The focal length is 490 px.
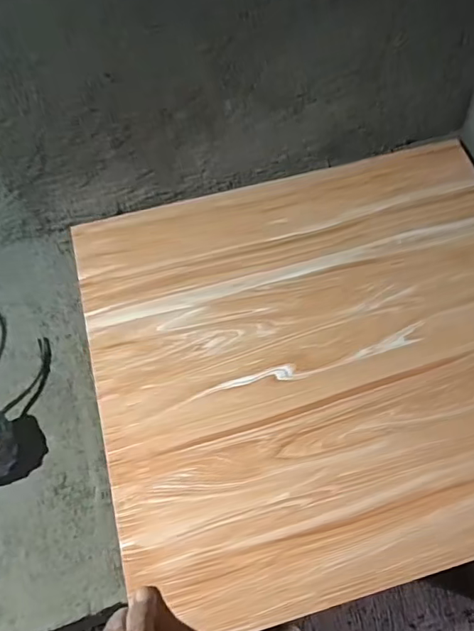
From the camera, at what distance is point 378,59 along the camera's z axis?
2.448 feet

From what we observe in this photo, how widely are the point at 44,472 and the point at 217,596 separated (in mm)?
276

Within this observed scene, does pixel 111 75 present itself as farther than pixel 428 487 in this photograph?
Yes

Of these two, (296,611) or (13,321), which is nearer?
(296,611)

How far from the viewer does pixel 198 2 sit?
0.642m

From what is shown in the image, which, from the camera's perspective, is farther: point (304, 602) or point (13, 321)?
point (13, 321)

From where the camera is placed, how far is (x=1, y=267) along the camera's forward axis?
827mm

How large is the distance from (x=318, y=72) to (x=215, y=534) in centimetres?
61.8

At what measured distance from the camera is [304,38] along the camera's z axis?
0.701 m

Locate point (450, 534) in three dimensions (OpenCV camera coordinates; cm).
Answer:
(23.7, 24.3, 47.7)

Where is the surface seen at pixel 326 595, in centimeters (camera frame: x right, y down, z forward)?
(9.3, 29.9, 46.1)

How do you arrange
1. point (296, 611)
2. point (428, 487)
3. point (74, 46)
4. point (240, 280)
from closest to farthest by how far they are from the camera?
point (296, 611) → point (428, 487) → point (74, 46) → point (240, 280)

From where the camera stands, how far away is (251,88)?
2.396ft

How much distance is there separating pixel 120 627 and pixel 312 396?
33.1 cm

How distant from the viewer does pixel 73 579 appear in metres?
0.533

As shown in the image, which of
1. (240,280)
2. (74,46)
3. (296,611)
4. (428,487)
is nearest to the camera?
(296,611)

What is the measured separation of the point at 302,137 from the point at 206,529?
23.35 inches

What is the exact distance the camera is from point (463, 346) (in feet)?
1.987

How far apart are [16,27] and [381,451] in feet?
1.951

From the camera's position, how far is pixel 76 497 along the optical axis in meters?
0.597

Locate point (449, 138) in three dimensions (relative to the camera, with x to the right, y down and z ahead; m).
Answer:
(0.354, -0.278, 0.841)

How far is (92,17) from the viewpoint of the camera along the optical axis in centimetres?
64.0

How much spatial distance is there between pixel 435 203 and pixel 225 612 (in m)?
0.641
